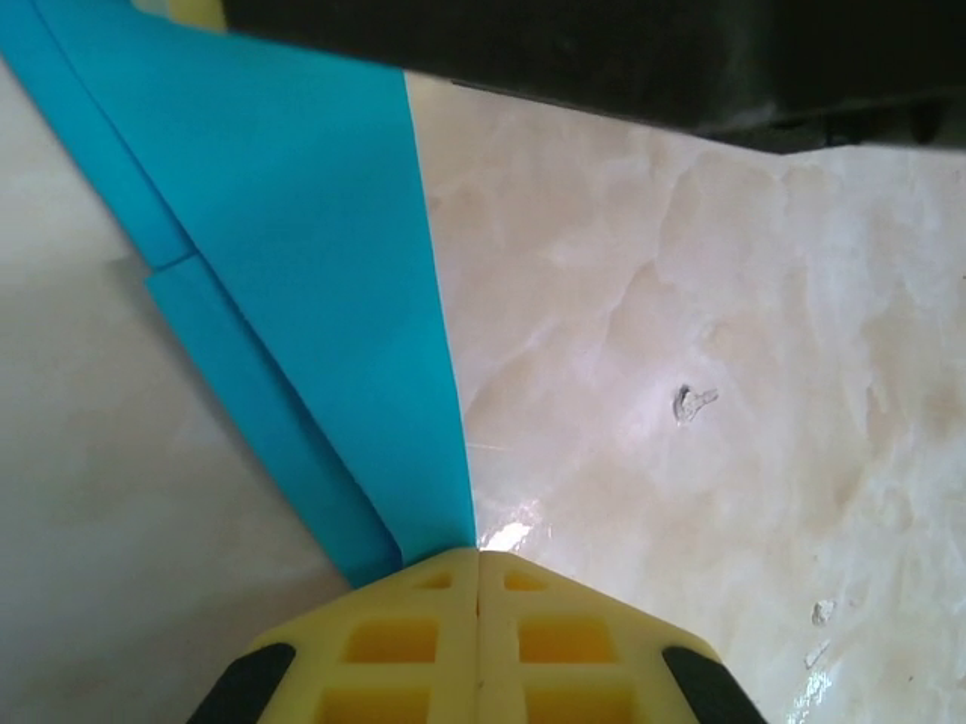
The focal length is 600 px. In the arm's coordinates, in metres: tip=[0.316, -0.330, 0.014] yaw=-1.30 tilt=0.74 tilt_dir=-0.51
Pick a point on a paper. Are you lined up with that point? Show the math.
Paper: at (302, 258)
Going straight down, the gripper lands at: (469, 579)
Gap right in the picture ≈ -0.029 m
Gap up in the picture ≈ 0.048 m
Picture right, in the arm's axes = (cos(yaw), sin(yaw)) = (cos(-1.30), sin(-1.30)) = (0.267, -0.964)
Picture up, in the arm's axes = (-sin(yaw), cos(yaw)) = (0.964, 0.267)
Move = gap right * picture right + gap up * picture up = -0.029 * (0.267, -0.964) + 0.048 * (0.964, 0.267) = (0.039, 0.041) m
Goal = tip + move = (0.316, -0.330) + (0.039, 0.041) = (0.355, -0.289) m
Distance to move = sqrt(0.039^2 + 0.041^2) = 0.057 m
Lined up (within 0.02 m)? 0.057 >= 0.02, so no
